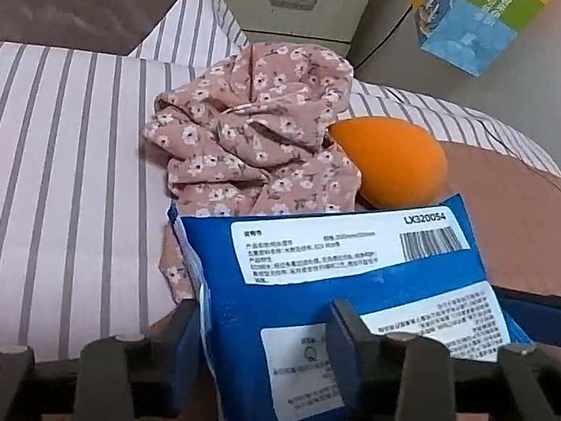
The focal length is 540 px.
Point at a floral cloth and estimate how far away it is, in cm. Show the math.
Location: (248, 146)
Edge pixels: (143, 135), (327, 126)
Apparent span = √((327 - 143)² + (135 - 126)²) = 184 px
Real span ≈ 6.9 cm
Distance = focal length · real span / apparent span = 540 · 6.9 / 184 = 20.2 cm
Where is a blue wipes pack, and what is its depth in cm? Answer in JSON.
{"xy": [268, 280], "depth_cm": 15.9}
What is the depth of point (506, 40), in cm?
64.5
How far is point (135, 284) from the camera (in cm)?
17.4
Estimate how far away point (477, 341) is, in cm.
16.7
